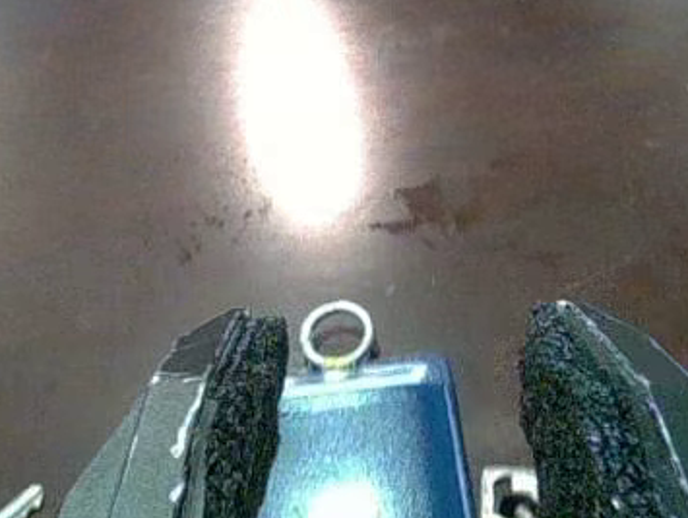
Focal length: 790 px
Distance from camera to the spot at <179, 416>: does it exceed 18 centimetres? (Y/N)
N.
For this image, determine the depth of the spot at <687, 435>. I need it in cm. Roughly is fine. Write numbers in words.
Eight centimetres.
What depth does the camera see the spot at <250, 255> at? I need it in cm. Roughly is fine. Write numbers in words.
Twenty-nine centimetres.
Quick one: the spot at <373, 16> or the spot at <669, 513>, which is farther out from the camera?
The spot at <373, 16>.
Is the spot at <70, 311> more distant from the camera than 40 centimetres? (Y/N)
N.
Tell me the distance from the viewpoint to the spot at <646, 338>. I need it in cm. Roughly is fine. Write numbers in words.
Nine centimetres.
